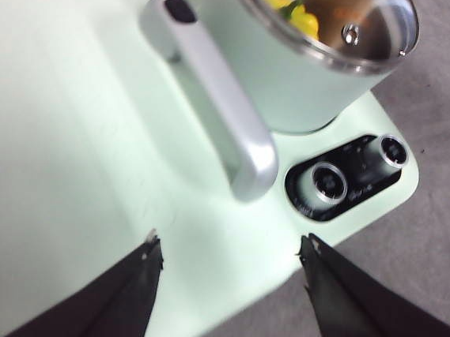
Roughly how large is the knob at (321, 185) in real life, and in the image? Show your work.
Real span ≈ 3.1 cm
Edges: (310, 169), (335, 205)
Span in the image = √((335 − 310)² + (205 − 169)²) = 44 px
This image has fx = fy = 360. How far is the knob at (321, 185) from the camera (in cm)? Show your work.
Depth = focal length × real span / span in the image = 360 × 3.1 / 44 = 25.4 cm
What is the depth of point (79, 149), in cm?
19.7
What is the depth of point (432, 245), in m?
0.381
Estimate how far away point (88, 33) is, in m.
0.231
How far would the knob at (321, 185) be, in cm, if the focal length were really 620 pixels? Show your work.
Depth = focal length × real span / span in the image = 620 × 3.1 / 44 = 43.7 cm
